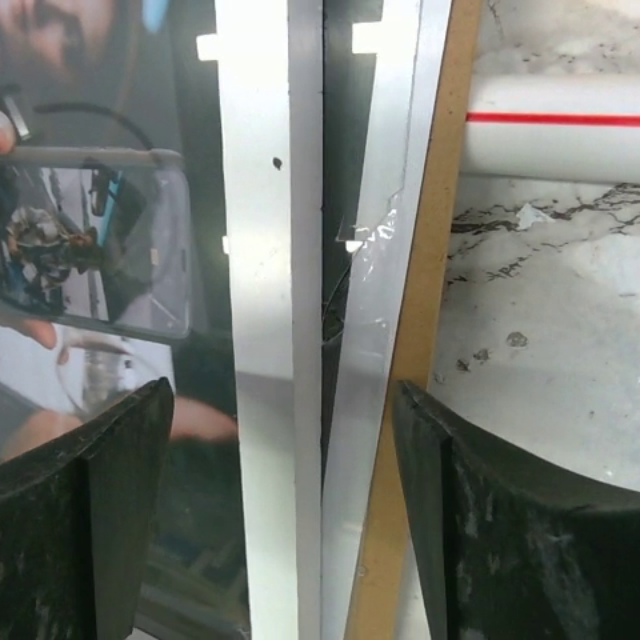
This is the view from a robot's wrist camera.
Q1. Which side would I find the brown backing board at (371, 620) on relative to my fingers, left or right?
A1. right

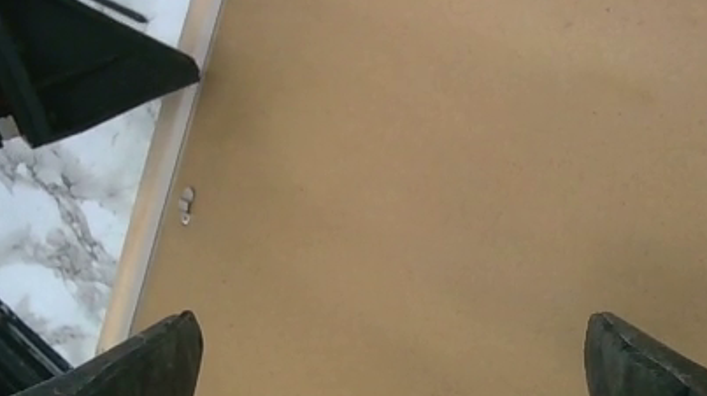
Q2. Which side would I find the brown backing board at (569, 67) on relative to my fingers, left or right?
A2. right

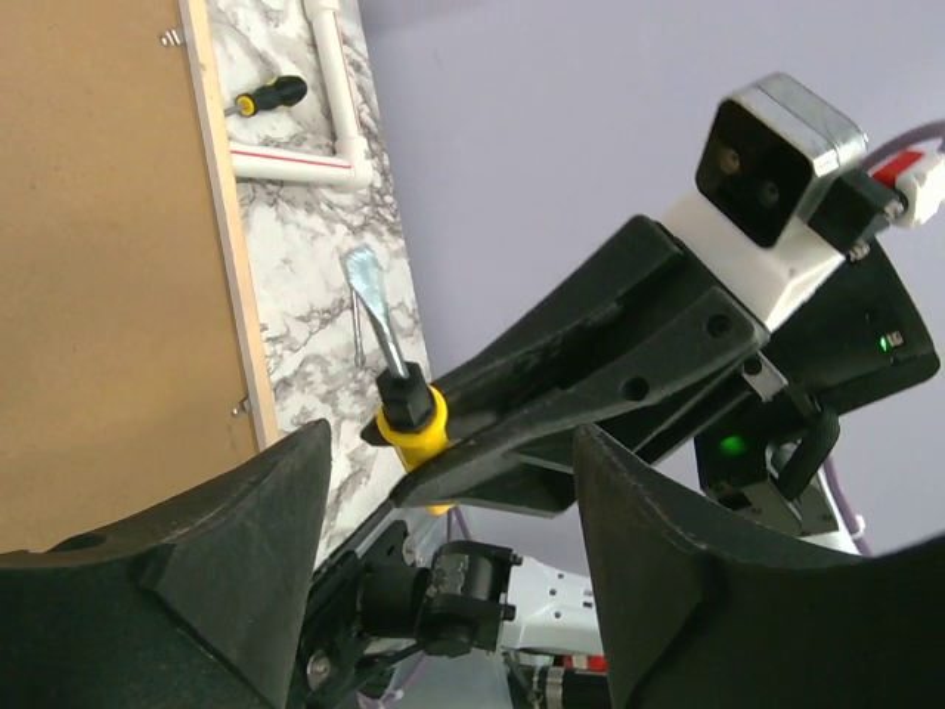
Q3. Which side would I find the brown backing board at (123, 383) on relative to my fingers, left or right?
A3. left

